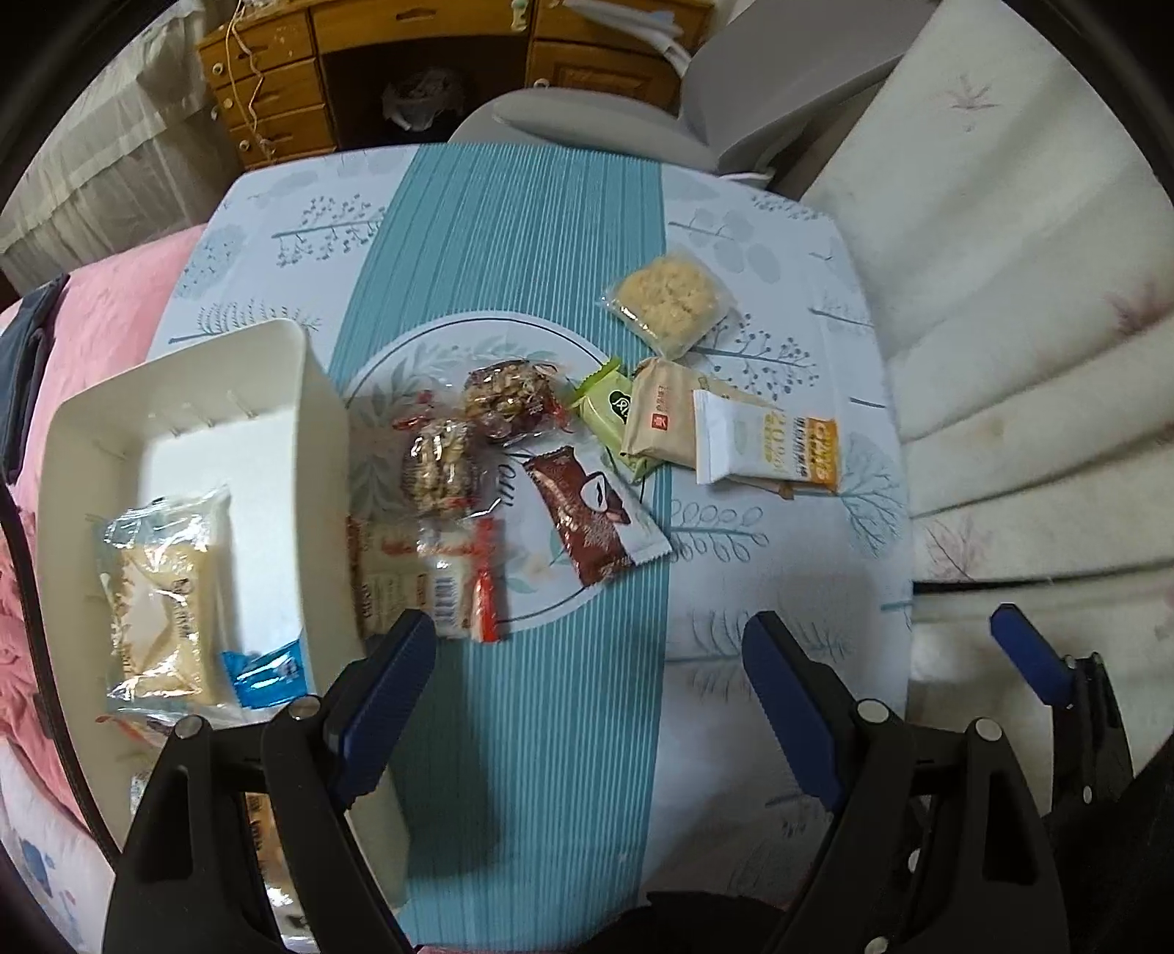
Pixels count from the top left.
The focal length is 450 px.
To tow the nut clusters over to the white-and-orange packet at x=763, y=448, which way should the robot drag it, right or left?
right
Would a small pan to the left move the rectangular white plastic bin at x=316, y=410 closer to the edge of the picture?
no
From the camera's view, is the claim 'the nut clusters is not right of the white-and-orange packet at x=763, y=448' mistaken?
no
